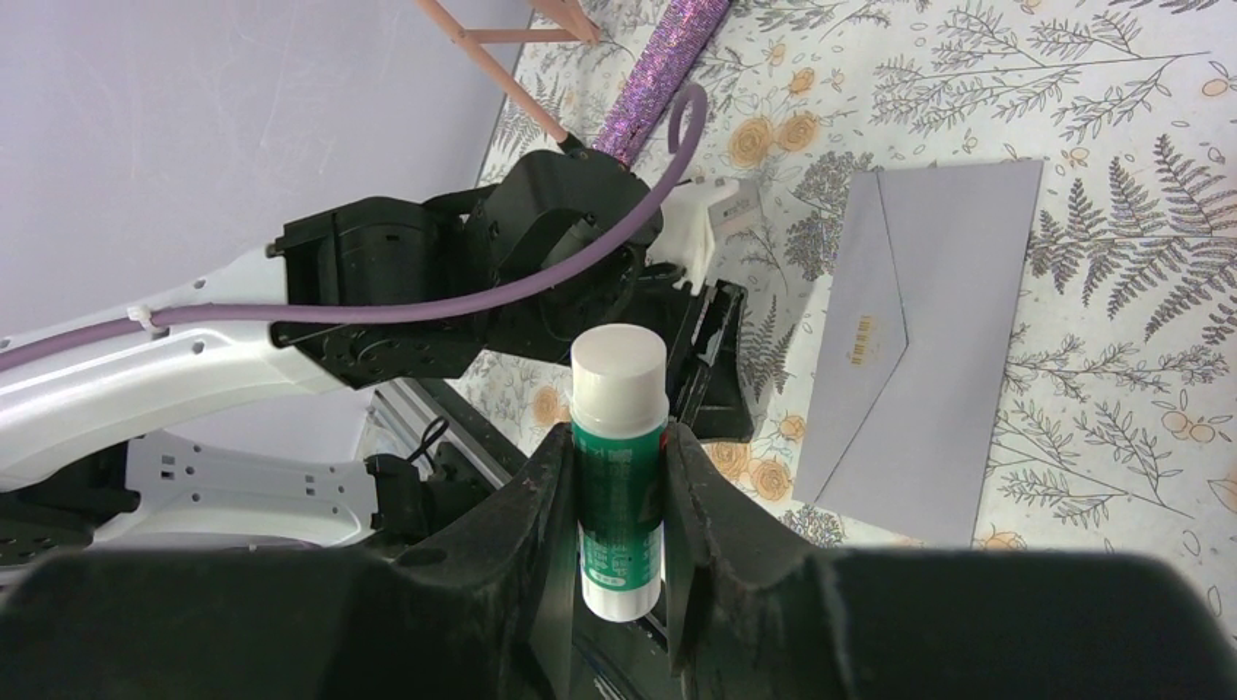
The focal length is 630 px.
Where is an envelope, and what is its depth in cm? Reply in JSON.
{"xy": [938, 219], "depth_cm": 37.7}
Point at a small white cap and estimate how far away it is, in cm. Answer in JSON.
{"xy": [620, 404], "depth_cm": 11.7}
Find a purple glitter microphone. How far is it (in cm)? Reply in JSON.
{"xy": [676, 50], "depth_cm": 51.4}
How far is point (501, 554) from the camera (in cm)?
7.3
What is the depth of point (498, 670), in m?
0.061
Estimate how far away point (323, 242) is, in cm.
29.0
